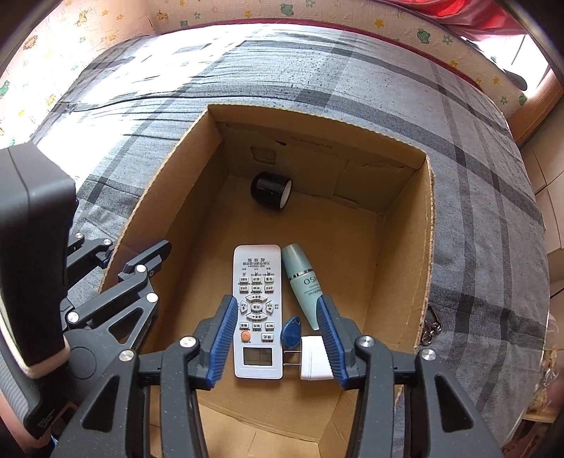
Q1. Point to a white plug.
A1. x=313, y=357

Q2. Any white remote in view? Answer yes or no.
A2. Yes.

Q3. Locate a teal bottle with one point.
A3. x=302, y=282

